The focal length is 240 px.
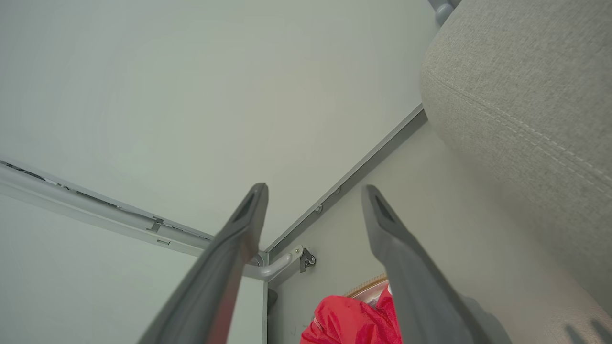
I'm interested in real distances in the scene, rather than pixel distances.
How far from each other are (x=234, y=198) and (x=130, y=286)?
35.4cm

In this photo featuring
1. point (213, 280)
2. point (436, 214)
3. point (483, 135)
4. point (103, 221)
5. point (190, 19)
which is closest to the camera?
point (213, 280)

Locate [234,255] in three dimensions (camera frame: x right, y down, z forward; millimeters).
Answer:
(-23, 27, 76)

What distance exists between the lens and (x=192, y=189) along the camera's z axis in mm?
739

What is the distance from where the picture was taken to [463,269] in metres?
0.451

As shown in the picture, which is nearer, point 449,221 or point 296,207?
point 449,221

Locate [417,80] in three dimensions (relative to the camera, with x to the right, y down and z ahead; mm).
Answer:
(290, -238, 601)

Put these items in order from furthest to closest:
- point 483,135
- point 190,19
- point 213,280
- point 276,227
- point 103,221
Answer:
point 276,227
point 103,221
point 190,19
point 483,135
point 213,280

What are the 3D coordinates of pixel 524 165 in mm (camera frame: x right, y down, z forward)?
(181, -5, 187)

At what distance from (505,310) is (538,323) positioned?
0.147 ft

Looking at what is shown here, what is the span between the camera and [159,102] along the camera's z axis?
563 mm

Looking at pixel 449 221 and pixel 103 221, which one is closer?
pixel 449 221

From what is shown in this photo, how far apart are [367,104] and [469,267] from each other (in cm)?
43.6

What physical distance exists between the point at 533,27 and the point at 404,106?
471 mm

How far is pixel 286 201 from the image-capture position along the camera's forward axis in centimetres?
81.4

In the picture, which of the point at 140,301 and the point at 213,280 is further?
the point at 140,301

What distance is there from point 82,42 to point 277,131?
17.99 inches

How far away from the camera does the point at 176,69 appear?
1.725 ft

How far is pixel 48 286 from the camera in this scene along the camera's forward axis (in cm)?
47.6

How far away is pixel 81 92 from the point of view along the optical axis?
1.708ft

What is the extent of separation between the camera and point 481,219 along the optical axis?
0.464m

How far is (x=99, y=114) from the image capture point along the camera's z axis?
55.7 centimetres

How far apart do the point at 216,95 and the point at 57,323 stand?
59.2cm
